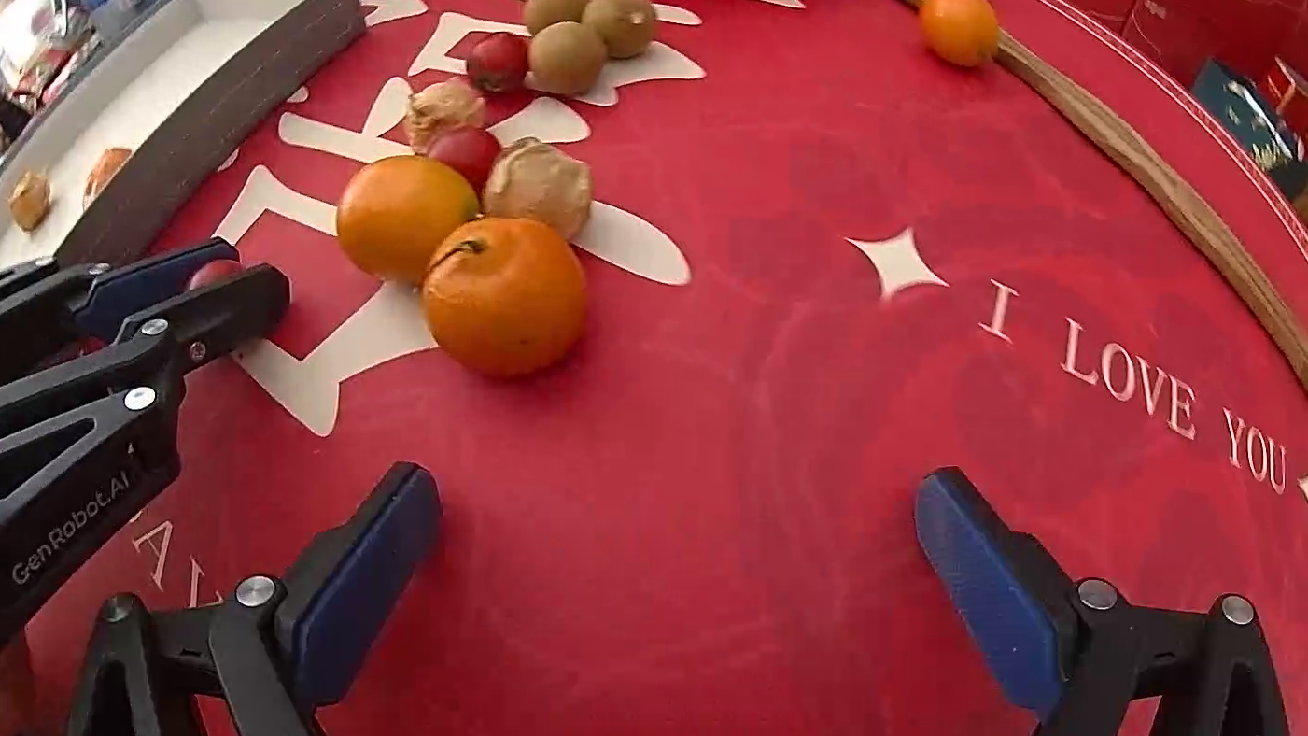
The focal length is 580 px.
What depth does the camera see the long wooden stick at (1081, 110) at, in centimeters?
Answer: It's 18.4 cm away.
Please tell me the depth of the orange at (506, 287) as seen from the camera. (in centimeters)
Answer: It's about 10.8 cm away.
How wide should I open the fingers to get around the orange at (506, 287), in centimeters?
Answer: Maybe 3.4 cm.
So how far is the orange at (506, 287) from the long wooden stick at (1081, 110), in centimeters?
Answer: Straight line: 22.7 cm.
